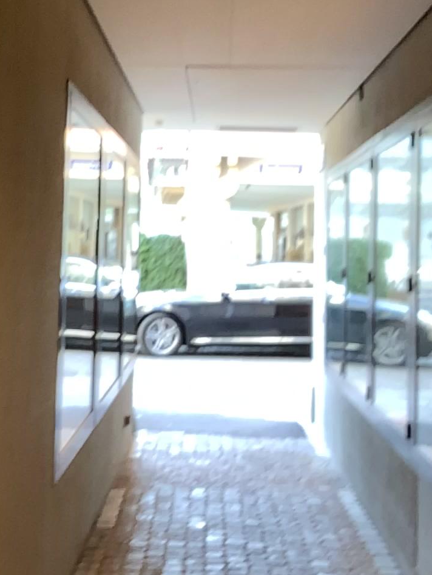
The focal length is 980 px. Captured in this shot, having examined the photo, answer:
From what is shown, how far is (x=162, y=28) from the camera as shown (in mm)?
4888

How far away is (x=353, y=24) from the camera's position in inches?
182

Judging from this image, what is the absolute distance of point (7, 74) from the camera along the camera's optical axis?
2.79 m

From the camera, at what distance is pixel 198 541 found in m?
4.89

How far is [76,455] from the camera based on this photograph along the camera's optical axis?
4.71 meters

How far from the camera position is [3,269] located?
113 inches

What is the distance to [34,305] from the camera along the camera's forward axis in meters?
3.41

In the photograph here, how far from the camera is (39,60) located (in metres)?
3.29

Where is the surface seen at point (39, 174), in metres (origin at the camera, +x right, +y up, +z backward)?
(-0.62, 0.40, -3.39)

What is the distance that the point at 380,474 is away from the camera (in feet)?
16.4

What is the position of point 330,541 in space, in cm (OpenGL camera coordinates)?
(57, -126, -505)
